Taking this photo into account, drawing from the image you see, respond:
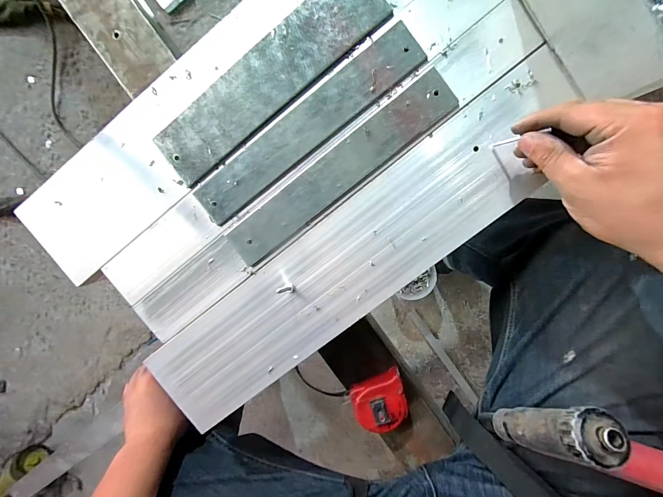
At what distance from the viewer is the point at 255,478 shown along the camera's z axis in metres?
0.401

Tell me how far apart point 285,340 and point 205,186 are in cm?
17.4

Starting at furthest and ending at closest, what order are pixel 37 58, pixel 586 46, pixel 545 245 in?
pixel 37 58 > pixel 545 245 > pixel 586 46

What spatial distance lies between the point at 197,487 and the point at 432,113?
19.65 inches

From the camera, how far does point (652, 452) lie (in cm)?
27.4

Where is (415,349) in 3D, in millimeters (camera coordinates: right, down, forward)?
(231, 280, 874)

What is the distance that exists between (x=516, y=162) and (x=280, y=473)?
1.517ft

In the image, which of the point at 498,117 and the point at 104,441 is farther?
the point at 104,441

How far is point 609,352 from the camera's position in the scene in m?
0.303

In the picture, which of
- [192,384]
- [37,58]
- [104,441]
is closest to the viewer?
[192,384]

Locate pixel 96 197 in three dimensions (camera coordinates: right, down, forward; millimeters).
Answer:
(-251, -55, 338)

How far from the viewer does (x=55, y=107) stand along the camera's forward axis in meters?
0.889

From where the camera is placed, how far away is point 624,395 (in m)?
0.294

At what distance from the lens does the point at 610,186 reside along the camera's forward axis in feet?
0.660

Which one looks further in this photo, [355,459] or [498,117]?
[355,459]

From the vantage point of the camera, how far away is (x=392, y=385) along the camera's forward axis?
396 mm

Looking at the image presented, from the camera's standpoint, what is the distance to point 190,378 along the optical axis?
33.1 centimetres

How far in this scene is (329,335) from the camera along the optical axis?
0.318 m

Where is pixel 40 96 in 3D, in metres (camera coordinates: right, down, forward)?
(-0.825, -0.430, 0.896)

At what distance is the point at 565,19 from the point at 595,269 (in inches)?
8.96

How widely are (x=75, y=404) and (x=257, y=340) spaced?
3.075 feet

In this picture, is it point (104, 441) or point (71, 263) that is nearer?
point (71, 263)

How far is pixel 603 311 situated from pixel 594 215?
0.157 meters
